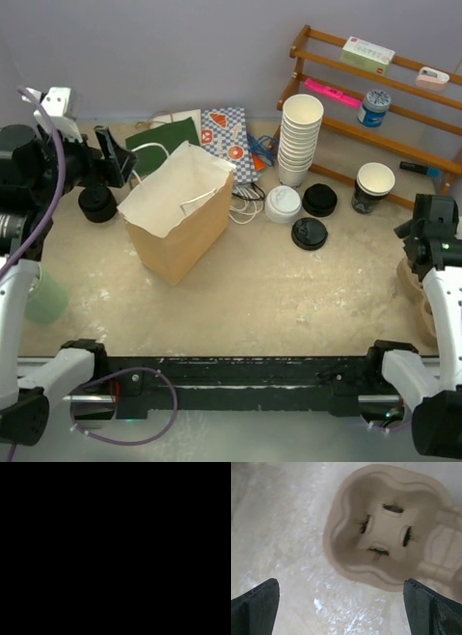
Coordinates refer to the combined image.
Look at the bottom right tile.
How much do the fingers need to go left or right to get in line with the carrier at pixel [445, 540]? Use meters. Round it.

Should be 0.09 m to the right.

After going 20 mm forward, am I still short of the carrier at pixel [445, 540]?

Yes

